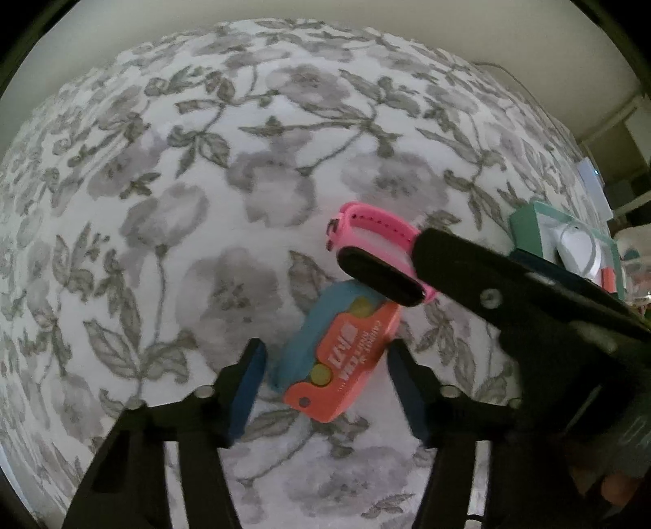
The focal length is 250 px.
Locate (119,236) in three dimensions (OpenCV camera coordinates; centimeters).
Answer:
(-12.6, -2.6, 11.4)

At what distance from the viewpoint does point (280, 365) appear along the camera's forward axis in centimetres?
10.8

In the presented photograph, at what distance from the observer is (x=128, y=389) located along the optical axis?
3.92 inches

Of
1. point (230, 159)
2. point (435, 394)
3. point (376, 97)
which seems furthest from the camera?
point (376, 97)

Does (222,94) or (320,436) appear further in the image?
(222,94)

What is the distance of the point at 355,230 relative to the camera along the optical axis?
0.430ft

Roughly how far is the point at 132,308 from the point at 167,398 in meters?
0.053

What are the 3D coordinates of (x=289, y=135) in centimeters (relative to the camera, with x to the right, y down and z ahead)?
(-2.1, -9.0, 13.6)

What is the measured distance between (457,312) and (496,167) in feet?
0.435

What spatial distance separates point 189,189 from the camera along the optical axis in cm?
12.5

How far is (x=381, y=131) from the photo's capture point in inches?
5.75

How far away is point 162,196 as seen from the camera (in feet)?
0.400

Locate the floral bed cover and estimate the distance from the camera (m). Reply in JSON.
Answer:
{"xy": [244, 204], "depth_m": 0.127}

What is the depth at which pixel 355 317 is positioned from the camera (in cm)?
10.0

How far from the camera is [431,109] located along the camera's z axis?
159 mm

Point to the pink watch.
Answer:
(379, 252)

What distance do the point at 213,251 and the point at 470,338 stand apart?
153mm

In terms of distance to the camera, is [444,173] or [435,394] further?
[444,173]

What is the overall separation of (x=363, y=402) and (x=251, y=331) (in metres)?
0.067
